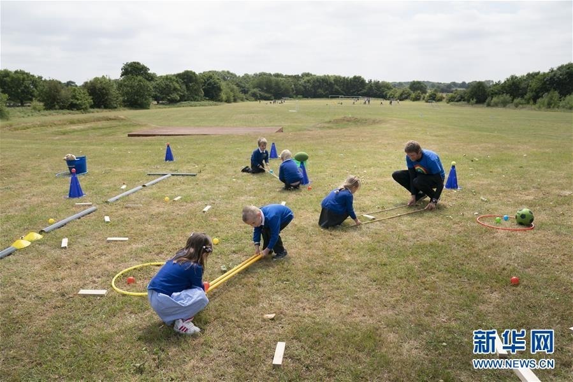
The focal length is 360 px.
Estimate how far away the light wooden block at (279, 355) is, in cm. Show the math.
Edges: (281, 341), (276, 365)
Actual size ≈ 26.0 cm
Size in the image = √((281 − 276)² + (365 − 341)²) = 25 px
Distance from the camera = focal length × actual size / size in the image = 360 × 26.0 / 25 = 374.4 cm
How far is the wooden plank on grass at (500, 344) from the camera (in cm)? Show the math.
Edges: (496, 334), (506, 357)
Actual size ≈ 26.5 cm
Size in the image = √((506 − 496)² + (357 − 334)²) = 25 px
Distance from the camera = focal length × actual size / size in the image = 360 × 26.5 / 25 = 381.6 cm
